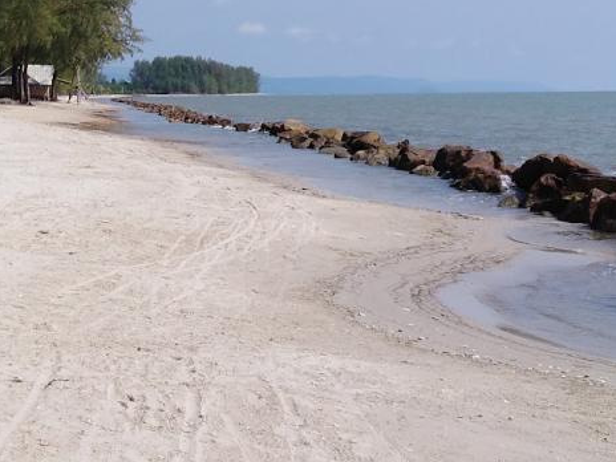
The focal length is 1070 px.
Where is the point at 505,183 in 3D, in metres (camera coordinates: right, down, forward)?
(4.37, -1.12, 25.29)

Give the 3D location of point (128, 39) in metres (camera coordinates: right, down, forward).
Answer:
(-9.04, -9.68, 52.98)

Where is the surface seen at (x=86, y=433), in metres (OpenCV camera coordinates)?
(-1.12, 1.02, 5.43)

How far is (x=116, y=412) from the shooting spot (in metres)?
5.81

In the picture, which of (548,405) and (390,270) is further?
(390,270)

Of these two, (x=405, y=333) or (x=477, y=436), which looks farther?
(x=405, y=333)

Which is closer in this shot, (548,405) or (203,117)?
(548,405)

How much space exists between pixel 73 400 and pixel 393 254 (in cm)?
807

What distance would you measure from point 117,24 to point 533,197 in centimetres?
3314

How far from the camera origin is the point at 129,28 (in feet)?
173

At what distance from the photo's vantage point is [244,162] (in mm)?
30908

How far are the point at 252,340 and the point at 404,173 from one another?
2262 cm

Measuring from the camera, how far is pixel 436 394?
22.5 ft

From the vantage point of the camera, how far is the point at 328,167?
30.8 meters

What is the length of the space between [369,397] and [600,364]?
9.45 feet

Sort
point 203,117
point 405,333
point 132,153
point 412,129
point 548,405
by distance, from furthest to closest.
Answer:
point 203,117 → point 412,129 → point 132,153 → point 405,333 → point 548,405

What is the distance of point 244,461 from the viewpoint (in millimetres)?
5298

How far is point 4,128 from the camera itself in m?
32.2

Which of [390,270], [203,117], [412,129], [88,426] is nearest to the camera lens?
[88,426]

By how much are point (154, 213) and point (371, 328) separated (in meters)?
6.29

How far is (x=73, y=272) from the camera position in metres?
9.84

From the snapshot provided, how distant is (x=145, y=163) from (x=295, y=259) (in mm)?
12076

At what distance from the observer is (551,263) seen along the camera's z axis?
14496 millimetres
